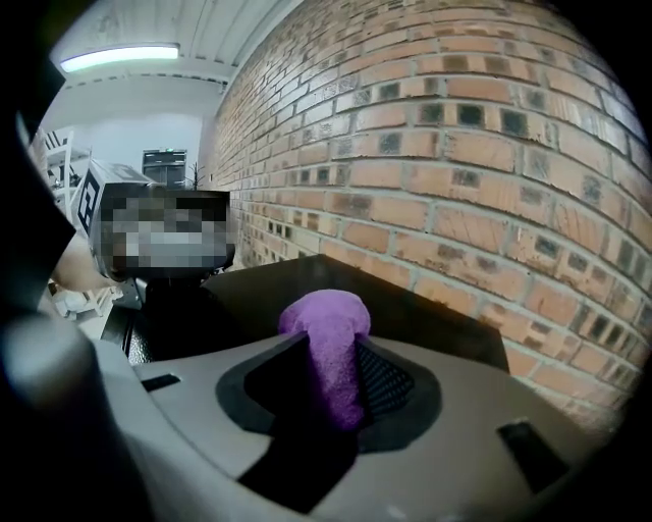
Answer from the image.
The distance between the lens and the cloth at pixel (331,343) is 0.093 m.
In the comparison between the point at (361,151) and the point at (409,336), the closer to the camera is the point at (409,336).
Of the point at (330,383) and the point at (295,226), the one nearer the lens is the point at (330,383).
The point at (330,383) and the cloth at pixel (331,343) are 0.029 m apart.
